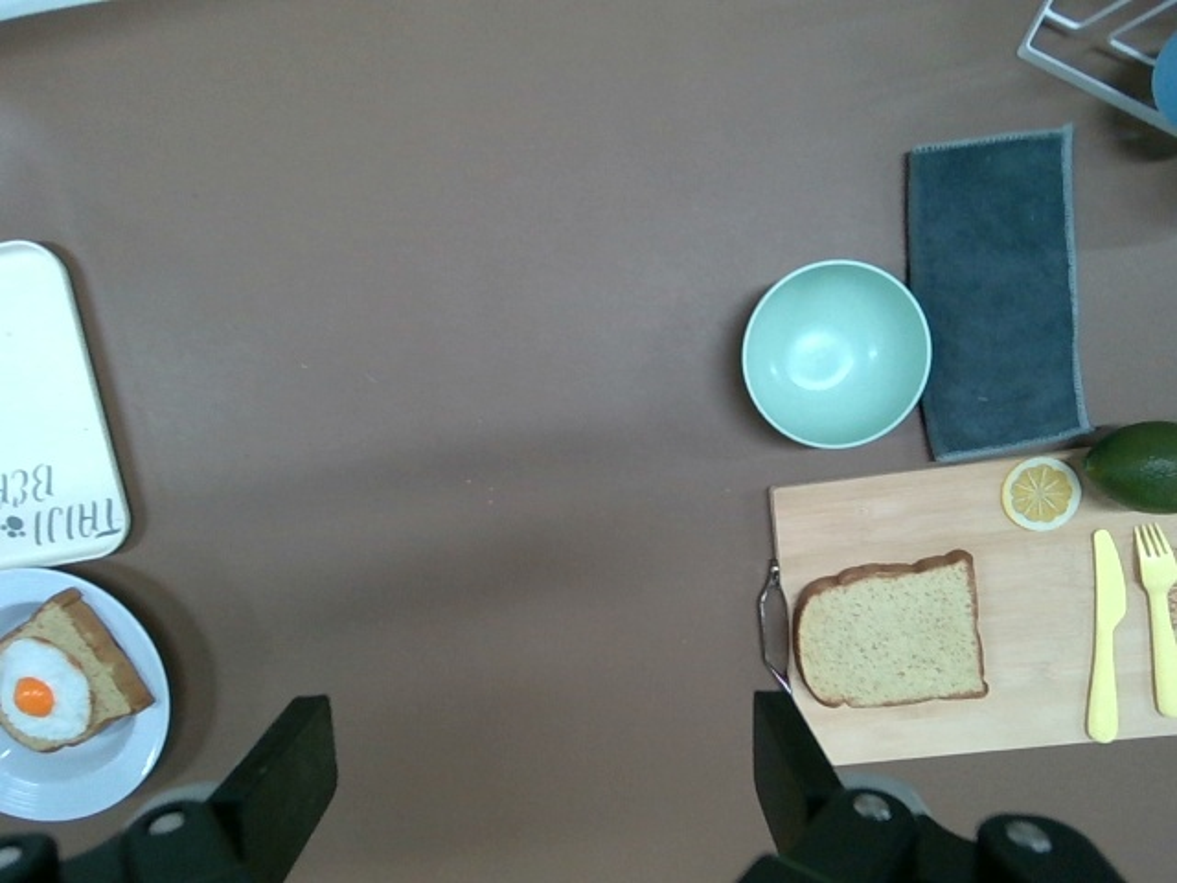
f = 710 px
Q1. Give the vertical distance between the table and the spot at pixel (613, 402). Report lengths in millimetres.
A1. Its height is 0 mm.

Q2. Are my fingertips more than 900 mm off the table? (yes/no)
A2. No

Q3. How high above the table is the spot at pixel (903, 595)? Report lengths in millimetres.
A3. Its height is 26 mm.

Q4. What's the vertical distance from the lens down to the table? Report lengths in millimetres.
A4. It's 569 mm up.

